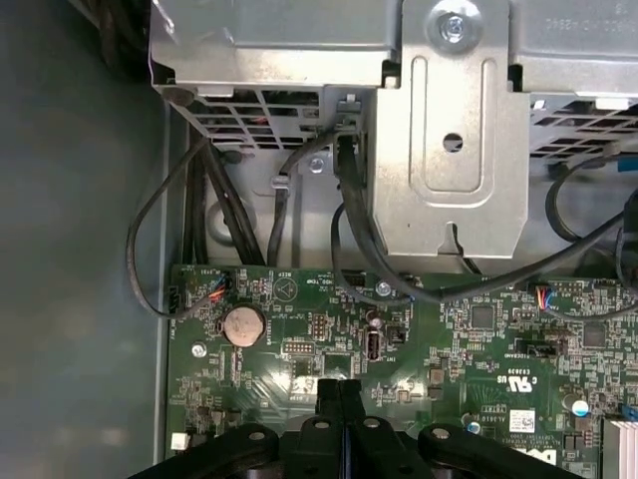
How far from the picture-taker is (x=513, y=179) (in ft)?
0.401

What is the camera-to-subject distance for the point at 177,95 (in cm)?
13.5

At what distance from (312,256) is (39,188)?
13.4 cm

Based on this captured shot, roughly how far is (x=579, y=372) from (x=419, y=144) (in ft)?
0.534

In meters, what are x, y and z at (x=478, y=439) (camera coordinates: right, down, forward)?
(0.043, 0.052, 0.104)

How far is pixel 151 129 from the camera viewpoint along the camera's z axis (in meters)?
0.184

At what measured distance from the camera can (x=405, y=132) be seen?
12.3cm

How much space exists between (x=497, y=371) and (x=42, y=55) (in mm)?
228

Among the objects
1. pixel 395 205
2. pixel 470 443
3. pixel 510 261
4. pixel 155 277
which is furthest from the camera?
pixel 510 261

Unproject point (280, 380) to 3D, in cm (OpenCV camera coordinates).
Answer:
(-1.9, 7.1, 20.4)

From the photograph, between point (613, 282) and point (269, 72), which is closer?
point (269, 72)

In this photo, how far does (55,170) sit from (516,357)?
217 mm

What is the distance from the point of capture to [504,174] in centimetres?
12.2

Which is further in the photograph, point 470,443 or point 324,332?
point 324,332

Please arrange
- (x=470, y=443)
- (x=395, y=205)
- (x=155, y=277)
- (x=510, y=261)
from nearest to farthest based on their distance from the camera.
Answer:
1. (x=470, y=443)
2. (x=395, y=205)
3. (x=155, y=277)
4. (x=510, y=261)

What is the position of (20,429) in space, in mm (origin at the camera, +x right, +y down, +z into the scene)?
(-82, 52, 109)

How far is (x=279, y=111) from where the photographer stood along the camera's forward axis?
0.152 m

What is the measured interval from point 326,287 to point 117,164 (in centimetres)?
11.2

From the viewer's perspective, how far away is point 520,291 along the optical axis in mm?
203

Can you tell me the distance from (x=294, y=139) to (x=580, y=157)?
148 mm

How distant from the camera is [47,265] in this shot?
0.118m

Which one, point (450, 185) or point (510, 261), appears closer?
point (450, 185)

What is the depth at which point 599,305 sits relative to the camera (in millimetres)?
202
